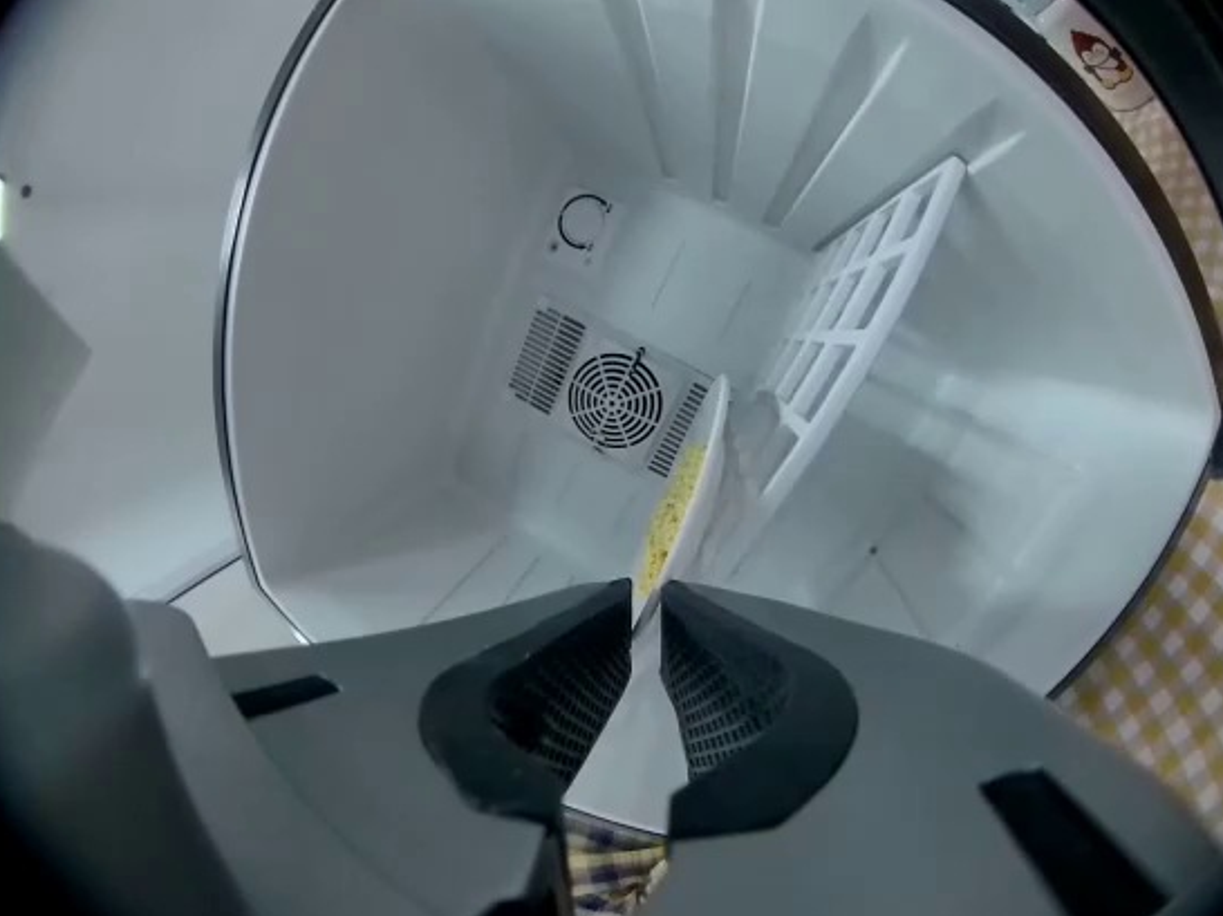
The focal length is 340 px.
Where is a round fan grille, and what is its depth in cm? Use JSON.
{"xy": [617, 402], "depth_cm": 28.3}
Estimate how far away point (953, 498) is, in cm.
18.9
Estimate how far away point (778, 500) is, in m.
0.118
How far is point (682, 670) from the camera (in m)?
0.093
